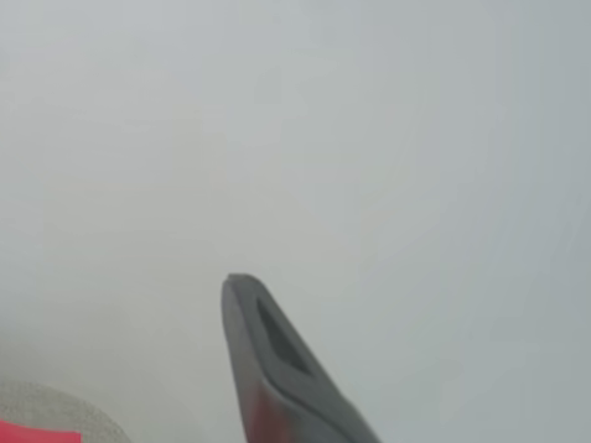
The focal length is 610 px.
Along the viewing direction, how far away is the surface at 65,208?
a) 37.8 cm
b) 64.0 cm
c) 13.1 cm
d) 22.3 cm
a
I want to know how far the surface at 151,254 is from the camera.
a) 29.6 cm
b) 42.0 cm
b
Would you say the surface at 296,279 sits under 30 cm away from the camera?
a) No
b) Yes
a
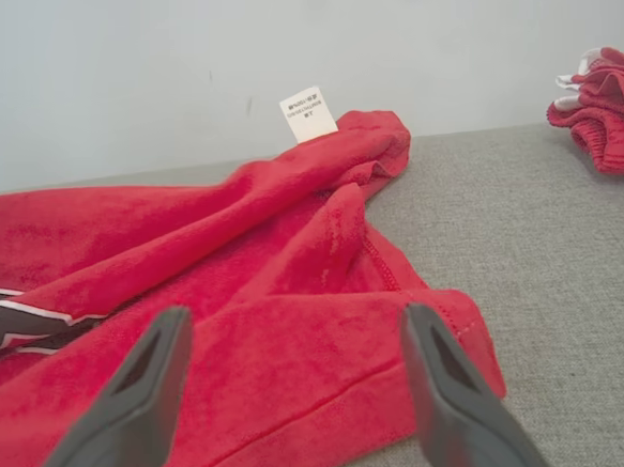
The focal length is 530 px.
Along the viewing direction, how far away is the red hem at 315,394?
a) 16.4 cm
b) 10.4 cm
a
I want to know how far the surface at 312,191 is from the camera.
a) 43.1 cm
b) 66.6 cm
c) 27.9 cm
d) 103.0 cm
c
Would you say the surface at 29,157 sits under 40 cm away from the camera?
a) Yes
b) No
b
